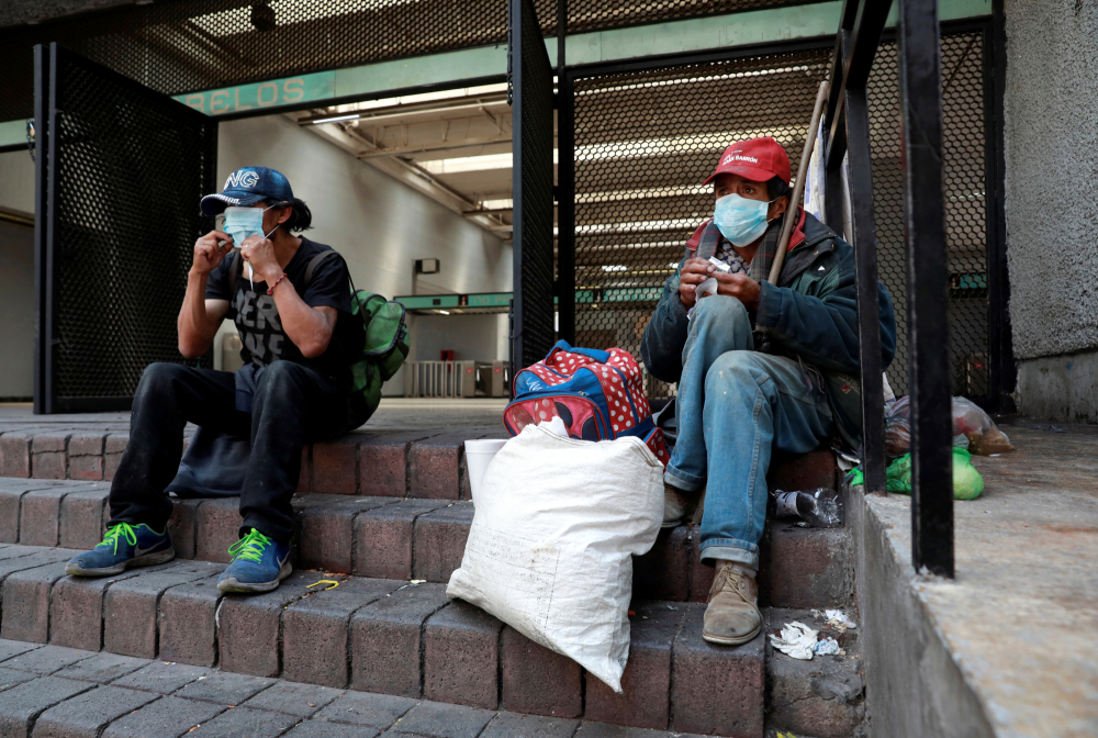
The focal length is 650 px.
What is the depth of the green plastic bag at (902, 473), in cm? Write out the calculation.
Endpoints: (846, 476), (982, 477)
Real size ~ 27.9 cm
Size in pixels = sqrt((982 - 846)**2 + (477 - 476)**2) = 136 px
Depth = focal length * real size / size in pixels = 650 * 27.9 / 136 = 133.3 cm
